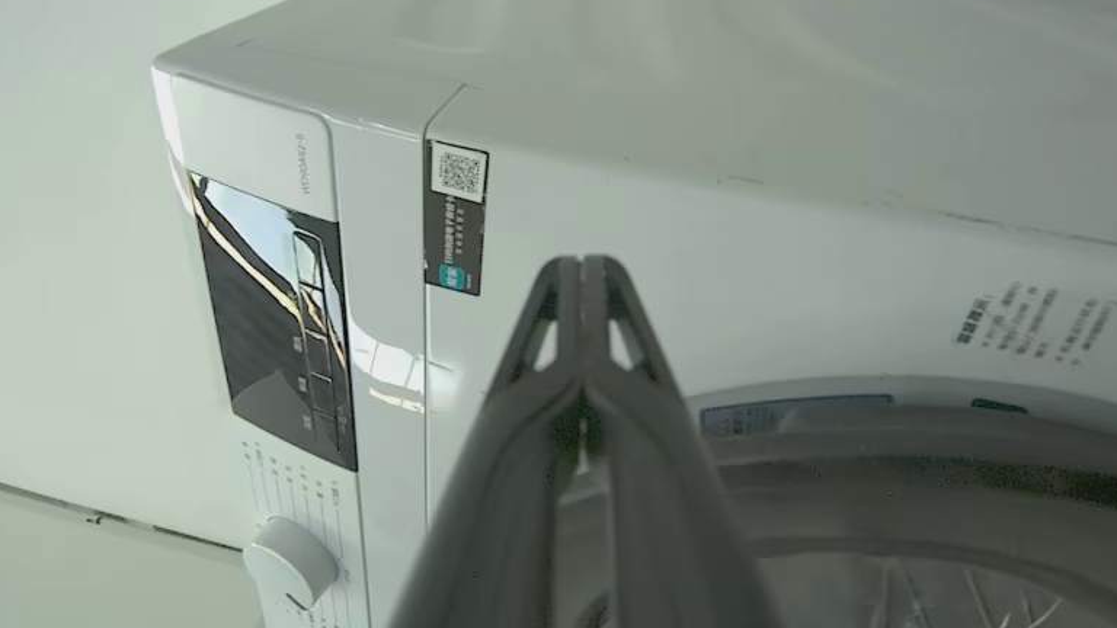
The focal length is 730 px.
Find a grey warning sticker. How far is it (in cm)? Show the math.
Location: (1039, 321)
Edge pixels: (967, 309), (1103, 333)
Span in the image = √((1103 - 967)² + (333 - 309)²) = 138 px
True span ≈ 5.1 cm
Depth = focal length · true span / span in the image = 730 · 5.1 / 138 = 27.0 cm
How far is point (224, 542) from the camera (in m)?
1.544
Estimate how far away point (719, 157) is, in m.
0.287
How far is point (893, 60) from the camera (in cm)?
44.9
